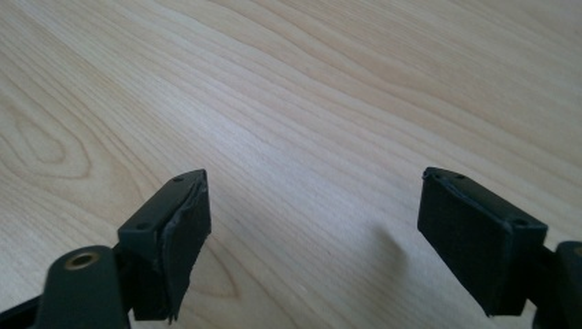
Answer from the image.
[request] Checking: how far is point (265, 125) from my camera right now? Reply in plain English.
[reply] Point (265, 125) has a depth from the camera of 13.8 cm.
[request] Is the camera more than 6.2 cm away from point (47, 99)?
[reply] yes
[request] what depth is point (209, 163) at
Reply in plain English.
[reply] The distance from the camera to point (209, 163) is 12.8 cm.
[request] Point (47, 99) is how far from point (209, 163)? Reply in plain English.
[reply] The distance separating point (209, 163) and point (47, 99) is roughly 8.5 cm.
